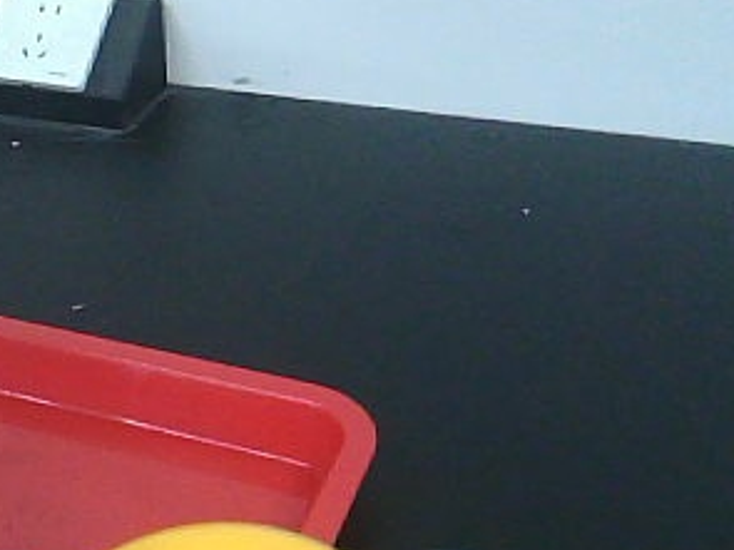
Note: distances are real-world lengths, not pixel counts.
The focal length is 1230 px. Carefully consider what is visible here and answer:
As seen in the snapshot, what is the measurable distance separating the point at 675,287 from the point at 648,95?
0.201 meters

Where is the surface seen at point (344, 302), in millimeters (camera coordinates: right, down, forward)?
(-12, 15, 681)

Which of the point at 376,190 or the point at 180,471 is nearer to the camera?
the point at 180,471

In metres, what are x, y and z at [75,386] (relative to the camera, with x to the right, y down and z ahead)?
(-0.139, 0.054, 0.578)

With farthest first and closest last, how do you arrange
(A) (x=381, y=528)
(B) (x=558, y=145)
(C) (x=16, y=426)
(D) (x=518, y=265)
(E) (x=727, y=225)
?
(B) (x=558, y=145) → (E) (x=727, y=225) → (D) (x=518, y=265) → (C) (x=16, y=426) → (A) (x=381, y=528)

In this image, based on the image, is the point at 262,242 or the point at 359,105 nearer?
the point at 262,242

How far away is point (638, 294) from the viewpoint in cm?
70.3

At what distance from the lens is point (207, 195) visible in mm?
782

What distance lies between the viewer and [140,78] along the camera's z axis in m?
0.877

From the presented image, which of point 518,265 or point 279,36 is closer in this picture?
point 518,265

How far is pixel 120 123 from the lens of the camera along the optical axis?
2.806ft

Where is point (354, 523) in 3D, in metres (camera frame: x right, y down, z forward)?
(-0.005, 0.108, 0.531)

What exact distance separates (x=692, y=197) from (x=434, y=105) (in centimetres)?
19.6

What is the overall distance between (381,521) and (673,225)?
1.062 ft

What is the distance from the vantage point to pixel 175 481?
54.4 centimetres

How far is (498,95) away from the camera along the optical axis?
0.887m

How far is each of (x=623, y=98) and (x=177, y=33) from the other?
32.0 centimetres

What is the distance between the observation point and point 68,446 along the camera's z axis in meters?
0.558

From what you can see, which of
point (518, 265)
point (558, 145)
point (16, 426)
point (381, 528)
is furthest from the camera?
point (558, 145)

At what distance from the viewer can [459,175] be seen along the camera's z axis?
81.7 cm

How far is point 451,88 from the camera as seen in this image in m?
0.891

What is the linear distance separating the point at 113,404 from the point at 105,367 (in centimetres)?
1.9

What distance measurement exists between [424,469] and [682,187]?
0.335 m
